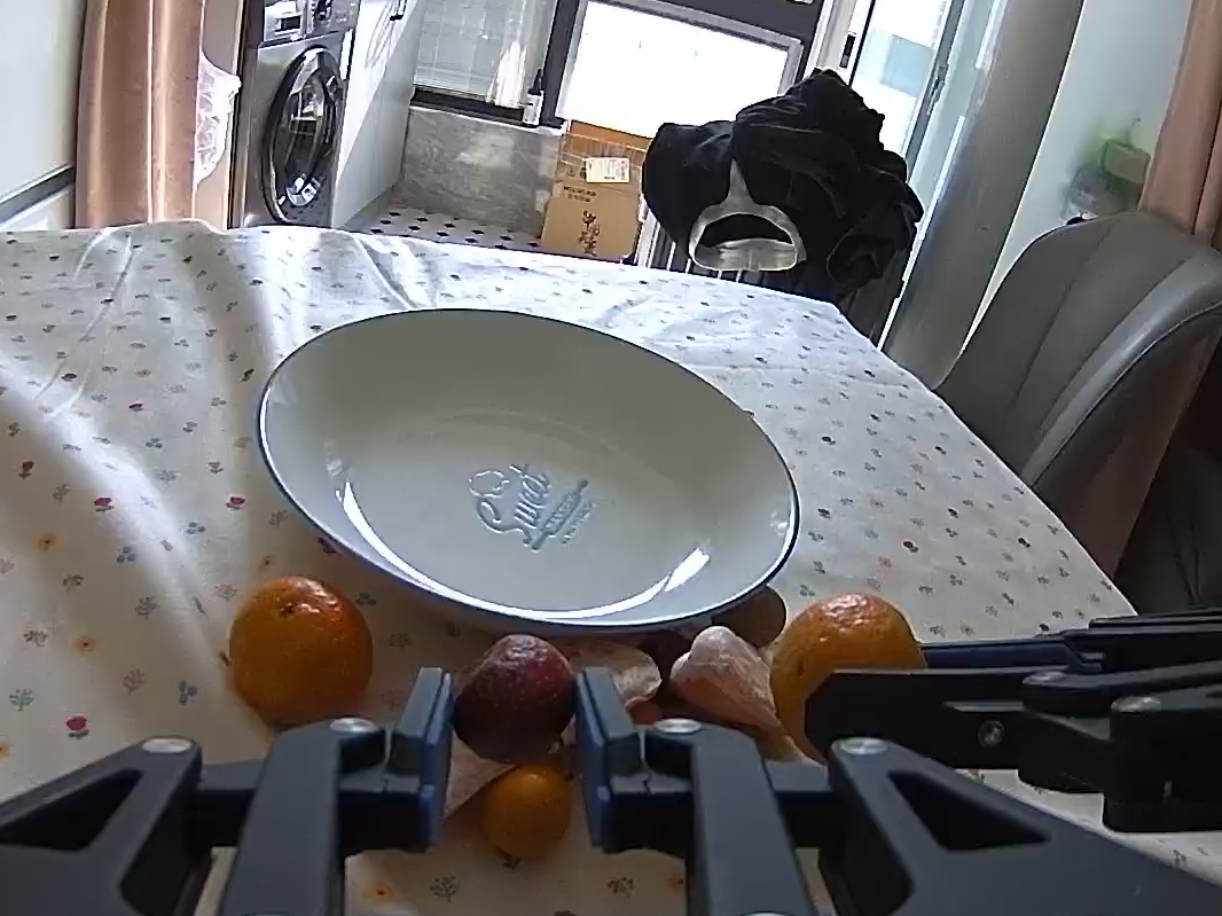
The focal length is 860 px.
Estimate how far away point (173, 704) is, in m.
0.231
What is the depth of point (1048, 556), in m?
0.402
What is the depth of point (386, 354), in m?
0.372
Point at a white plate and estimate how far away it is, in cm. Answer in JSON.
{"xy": [542, 474], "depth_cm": 36.4}
